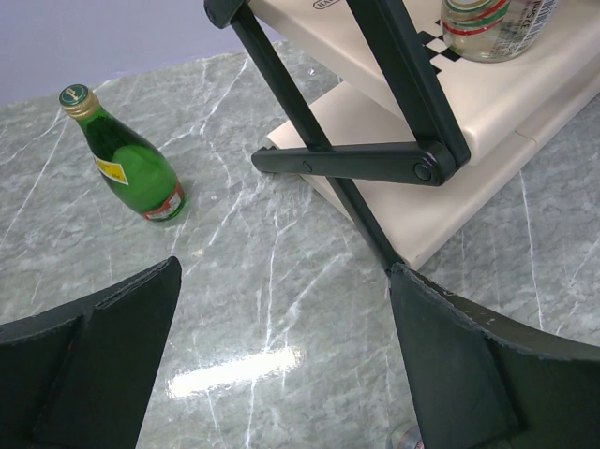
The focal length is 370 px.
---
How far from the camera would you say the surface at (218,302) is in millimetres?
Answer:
Approximately 409 mm.
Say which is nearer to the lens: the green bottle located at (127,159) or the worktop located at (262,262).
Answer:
The green bottle.
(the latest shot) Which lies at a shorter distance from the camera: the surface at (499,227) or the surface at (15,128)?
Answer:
The surface at (499,227).
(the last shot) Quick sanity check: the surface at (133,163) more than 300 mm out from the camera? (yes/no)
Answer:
Yes.
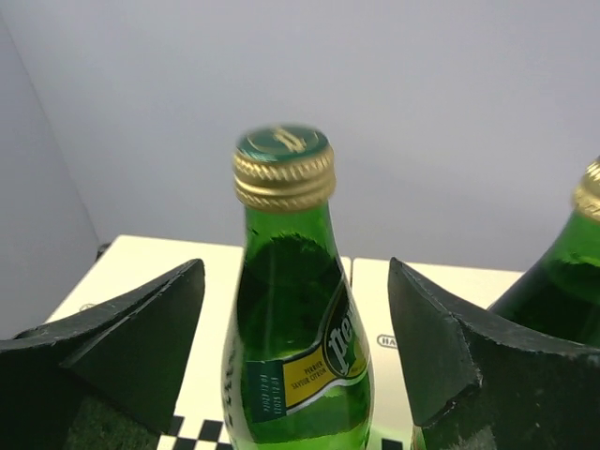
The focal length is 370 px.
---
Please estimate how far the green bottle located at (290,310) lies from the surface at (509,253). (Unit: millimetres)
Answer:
Approximately 460 mm.
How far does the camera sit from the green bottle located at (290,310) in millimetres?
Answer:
Approximately 116 mm.
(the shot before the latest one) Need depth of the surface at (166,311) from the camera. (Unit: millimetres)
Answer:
Approximately 137 mm.
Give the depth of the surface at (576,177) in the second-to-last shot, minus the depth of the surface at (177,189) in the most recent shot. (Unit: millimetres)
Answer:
-196 mm.
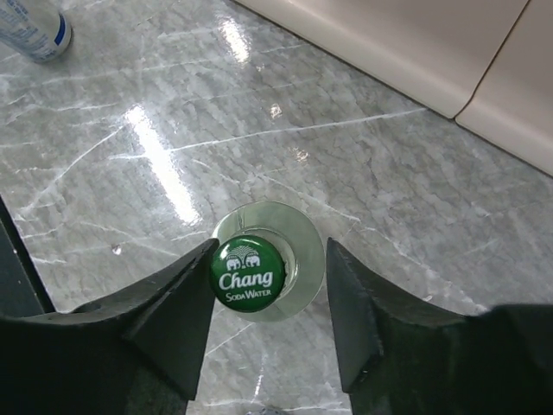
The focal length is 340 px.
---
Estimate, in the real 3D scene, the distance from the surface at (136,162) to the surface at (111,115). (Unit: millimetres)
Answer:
Approximately 51 mm.
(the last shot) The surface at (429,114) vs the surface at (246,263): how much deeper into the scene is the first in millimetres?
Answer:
Approximately 167 mm.
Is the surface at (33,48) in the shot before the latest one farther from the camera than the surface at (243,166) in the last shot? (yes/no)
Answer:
Yes.
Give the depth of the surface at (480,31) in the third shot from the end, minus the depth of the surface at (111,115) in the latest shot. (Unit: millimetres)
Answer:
-92 mm.
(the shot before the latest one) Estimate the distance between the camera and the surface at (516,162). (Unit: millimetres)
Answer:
Approximately 419 mm.
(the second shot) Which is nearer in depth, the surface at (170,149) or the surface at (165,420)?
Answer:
The surface at (165,420).
